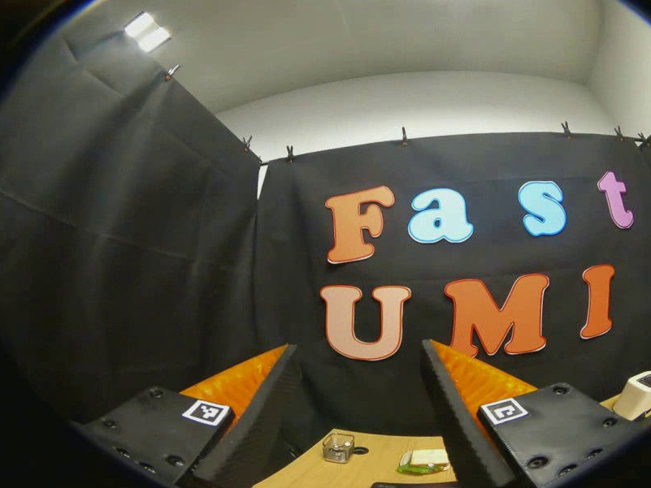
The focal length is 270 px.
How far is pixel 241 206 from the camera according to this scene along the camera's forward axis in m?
1.016

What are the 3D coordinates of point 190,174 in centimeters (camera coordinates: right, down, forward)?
(-45.7, -25.2, 75.7)

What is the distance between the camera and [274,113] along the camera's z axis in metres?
2.288

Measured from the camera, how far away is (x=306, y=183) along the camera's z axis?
41.60 inches

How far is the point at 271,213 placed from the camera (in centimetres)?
107.3

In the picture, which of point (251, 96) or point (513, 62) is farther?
point (251, 96)

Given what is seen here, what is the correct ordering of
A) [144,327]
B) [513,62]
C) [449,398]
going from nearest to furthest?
1. [449,398]
2. [144,327]
3. [513,62]

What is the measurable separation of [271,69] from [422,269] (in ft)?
8.424

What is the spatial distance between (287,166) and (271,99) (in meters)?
1.879

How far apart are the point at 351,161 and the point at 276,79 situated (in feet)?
6.683

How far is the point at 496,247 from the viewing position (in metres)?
0.673

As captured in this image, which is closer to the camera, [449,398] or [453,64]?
[449,398]

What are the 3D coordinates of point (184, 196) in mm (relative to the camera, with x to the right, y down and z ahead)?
(-451, -161, 723)

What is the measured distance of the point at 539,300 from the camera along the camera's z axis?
0.567 meters

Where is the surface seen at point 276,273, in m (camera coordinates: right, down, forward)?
(-0.190, 0.129, 0.989)

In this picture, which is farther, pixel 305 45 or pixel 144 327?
pixel 305 45

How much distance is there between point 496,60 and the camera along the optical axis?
4.595 feet

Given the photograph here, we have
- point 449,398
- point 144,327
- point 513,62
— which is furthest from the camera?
point 513,62

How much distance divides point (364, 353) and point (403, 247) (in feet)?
1.385

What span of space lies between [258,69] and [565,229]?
2.840 m

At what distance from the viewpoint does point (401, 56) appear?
5.564 ft

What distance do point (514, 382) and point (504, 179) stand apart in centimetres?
88.6

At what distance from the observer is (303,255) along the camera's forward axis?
0.989 m
